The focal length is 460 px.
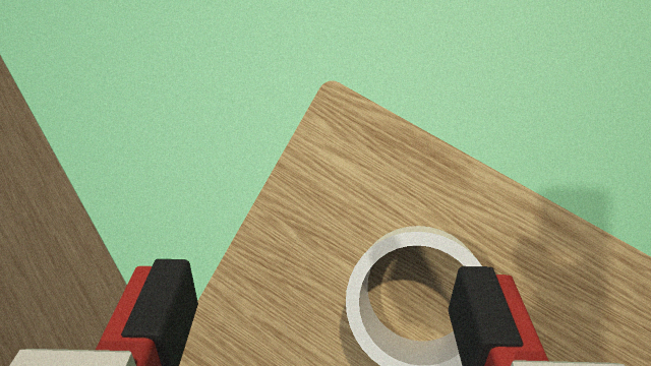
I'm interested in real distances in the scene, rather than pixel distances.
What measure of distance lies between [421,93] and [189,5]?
20.5 centimetres

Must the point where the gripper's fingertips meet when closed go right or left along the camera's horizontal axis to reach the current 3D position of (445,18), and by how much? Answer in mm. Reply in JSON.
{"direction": "right", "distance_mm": 88}

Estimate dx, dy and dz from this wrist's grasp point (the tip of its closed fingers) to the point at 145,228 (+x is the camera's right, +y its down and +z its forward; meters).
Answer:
(-0.150, 0.011, 0.263)

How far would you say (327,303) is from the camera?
1.152ft

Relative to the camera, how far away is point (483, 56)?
330 millimetres

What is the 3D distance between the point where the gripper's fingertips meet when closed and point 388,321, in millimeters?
237

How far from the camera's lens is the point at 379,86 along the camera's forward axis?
345 mm

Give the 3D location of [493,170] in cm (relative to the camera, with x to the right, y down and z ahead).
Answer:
(12.1, -0.9, 32.7)

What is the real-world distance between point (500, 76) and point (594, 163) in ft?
0.286

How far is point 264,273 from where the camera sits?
0.362 m

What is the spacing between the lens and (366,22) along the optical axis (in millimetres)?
348

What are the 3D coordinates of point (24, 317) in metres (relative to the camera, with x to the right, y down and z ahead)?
(-0.800, 0.359, 1.216)

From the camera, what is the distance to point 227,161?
0.370 m

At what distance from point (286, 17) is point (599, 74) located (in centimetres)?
23.1

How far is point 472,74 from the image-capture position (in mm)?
331

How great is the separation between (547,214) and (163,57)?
32.4cm

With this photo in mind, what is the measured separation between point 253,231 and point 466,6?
23.3 centimetres

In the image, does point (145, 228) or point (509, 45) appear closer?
point (509, 45)

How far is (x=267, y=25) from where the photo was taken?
365 millimetres

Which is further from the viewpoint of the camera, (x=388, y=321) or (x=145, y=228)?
(x=145, y=228)

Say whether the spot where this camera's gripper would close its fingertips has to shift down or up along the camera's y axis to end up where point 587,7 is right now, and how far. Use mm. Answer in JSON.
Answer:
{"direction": "up", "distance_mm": 149}

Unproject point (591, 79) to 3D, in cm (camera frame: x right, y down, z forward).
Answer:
(18.4, -7.1, 31.5)

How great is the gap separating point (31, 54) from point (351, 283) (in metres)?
0.353

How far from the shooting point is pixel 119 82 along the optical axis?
39.1cm
